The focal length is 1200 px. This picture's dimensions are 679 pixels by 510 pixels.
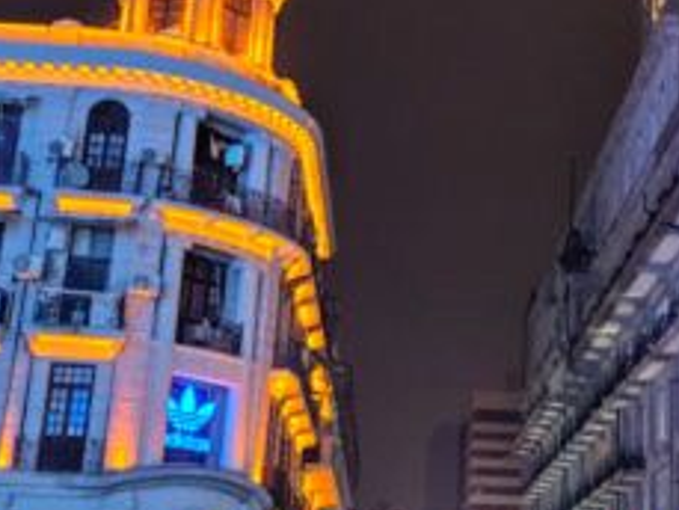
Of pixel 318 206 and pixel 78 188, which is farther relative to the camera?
pixel 318 206

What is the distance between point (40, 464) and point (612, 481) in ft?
81.7

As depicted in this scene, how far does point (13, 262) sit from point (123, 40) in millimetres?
7185

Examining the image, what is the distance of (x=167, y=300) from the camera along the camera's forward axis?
34220mm

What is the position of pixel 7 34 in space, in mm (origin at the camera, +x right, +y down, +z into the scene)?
(-9416, -6342, 36500)

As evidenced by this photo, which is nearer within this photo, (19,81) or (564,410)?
(19,81)

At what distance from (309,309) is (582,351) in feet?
57.6

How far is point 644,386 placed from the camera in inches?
1838

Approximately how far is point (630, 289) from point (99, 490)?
78.6ft

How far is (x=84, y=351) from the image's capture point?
33.7 m

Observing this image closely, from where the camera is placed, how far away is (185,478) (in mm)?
32222

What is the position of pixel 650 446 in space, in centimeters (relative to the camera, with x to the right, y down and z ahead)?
(1190, 733, 4489)

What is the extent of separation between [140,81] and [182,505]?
12.3 m

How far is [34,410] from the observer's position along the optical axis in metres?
33.5

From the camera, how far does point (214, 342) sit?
35133mm

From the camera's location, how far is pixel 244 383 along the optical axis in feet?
116

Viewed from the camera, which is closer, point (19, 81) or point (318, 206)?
point (19, 81)

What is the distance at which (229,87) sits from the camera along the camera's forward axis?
120 feet

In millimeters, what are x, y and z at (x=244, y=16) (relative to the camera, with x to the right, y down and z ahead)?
(-2946, -7650, 39643)

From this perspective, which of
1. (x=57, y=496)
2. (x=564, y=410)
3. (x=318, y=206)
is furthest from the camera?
(x=564, y=410)

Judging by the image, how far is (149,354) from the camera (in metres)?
33.5

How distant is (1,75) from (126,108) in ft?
11.8

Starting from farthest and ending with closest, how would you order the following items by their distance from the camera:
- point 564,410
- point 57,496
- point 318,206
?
point 564,410
point 318,206
point 57,496
